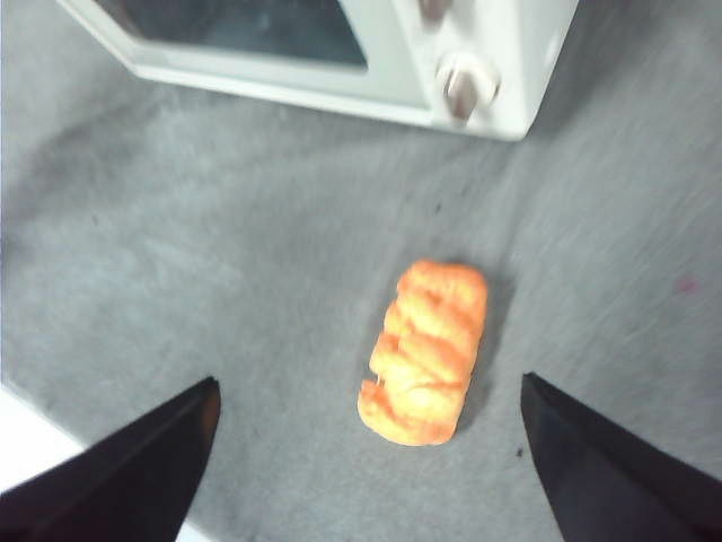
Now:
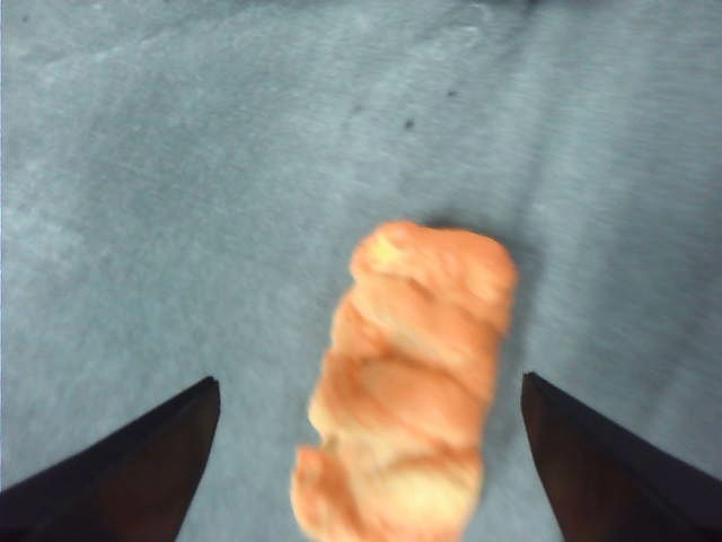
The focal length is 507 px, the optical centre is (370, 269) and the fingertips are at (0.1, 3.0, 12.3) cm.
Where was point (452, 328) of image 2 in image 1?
[448, 317]
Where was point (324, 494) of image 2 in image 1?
[375, 401]
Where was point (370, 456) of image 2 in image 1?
[401, 383]
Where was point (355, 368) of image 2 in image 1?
[396, 340]
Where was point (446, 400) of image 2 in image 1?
[442, 355]
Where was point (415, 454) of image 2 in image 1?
[424, 382]
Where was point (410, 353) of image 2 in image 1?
[425, 331]
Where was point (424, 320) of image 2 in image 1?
[433, 313]
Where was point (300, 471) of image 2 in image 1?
[363, 391]
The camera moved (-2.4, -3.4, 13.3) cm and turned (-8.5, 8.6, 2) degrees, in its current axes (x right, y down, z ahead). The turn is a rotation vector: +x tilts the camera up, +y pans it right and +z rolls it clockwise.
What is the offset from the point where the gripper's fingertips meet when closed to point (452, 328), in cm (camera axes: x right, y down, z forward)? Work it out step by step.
In image 1: (448, 317)
Lens distortion: small
Corrected for the turn = (448, 317) rotated by (8.5, -8.6, -2) degrees = (371, 240)
Disparity in y = 240 − 328 = -88 px
Pixels from centre = 240 − 269 = -29 px
Depth = (focal length × move down − pixels from centre × move ahead) ÷ disparity = (507 × (-3.4) − (-29) × 13.3) ÷ (-88) = (-1723.8 − (-385.7)) ÷ (-88) = -1338.1 ÷ (-88) = 15.2 cm
Right of the camera = (x − centre x) × depth ÷ focal length = (452 − 370) × 15.2 ÷ 507 = 2.5 cm
Down from the camera = (y − centre y) × depth ÷ focal length = (328 − 269) × 15.2 ÷ 507 = 1.8 cm
From the fingertips = (right, down, depth) − fingertips = (2.5, 1.8, 15.2) − (0.1, 3.0, 12.3) = (2.4, -1.2, 2.9) cm
Is that point where the fingertips would close? no
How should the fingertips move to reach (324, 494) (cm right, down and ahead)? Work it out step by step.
In image 1: (375, 401)
Lens distortion: small
Corrected for the turn = (375, 401) rotated by (8.5, -8.6, -2) degrees = (302, 325)
Disparity in y = 325 − 494 = -169 px
Pixels from centre = 325 − 269 = 56 px
Depth = (focal length × move down − pixels from centre × move ahead) ÷ disparity = (507 × (-3.4) − 56 × 13.3) ÷ (-169) = (-1723.8 − 744.8) ÷ (-169) = -2468.6 ÷ (-169) = 14.6 cm
Right of the camera = (x − centre x) × depth ÷ focal length = (324 − 370) × 14.6 ÷ 507 = -1.3 cm
Down from the camera = (y − centre y) × depth ÷ focal length = (494 − 269) × 14.6 ÷ 507 = 6.5 cm
From the fingertips = (right, down, depth) − fingertips = (-1.3, 6.5, 14.6) − (0.1, 3.0, 12.3) = (-1.4, 3.5, 2.3) cm
Is that point where the fingertips would close? no
